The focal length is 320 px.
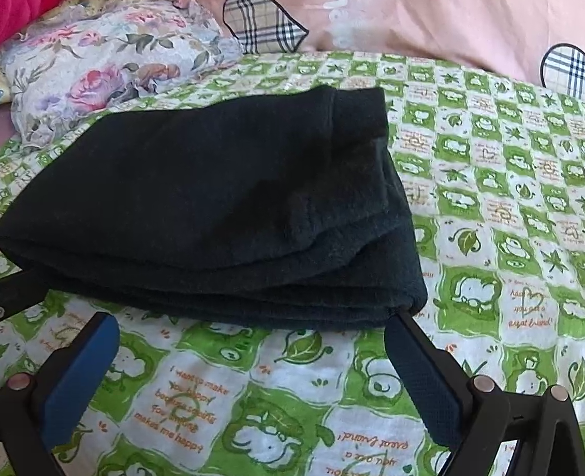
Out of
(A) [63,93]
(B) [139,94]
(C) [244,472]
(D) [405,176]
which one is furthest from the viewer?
(B) [139,94]

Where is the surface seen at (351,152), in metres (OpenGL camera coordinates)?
(0.025, 0.035, -0.128)

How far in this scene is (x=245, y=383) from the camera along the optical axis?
0.12 metres

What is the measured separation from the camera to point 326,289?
133mm

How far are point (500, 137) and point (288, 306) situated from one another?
0.30m

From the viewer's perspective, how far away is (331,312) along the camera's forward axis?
0.14 metres

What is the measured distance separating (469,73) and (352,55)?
0.558 ft

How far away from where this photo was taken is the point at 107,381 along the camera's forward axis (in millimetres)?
119

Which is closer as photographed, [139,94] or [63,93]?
[63,93]

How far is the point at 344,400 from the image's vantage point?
11.9 centimetres

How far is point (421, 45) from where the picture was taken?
14.57 inches

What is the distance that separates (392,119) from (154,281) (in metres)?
0.28

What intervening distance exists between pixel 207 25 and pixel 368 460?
0.64 metres

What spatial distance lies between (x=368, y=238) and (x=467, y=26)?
42.2cm

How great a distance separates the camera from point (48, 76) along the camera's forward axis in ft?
1.05

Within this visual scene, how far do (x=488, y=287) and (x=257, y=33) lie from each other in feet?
1.66

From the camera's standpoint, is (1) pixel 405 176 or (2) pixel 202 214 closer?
(2) pixel 202 214

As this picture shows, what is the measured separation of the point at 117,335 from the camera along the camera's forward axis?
0.10m

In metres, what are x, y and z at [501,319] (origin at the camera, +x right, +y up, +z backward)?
(0.113, -0.043, -0.140)

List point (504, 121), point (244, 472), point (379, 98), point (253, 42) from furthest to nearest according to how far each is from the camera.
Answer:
point (253, 42)
point (504, 121)
point (379, 98)
point (244, 472)

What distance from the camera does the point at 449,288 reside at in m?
0.16

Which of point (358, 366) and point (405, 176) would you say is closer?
point (358, 366)

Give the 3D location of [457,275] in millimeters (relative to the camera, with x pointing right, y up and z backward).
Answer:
(95, -22, -165)
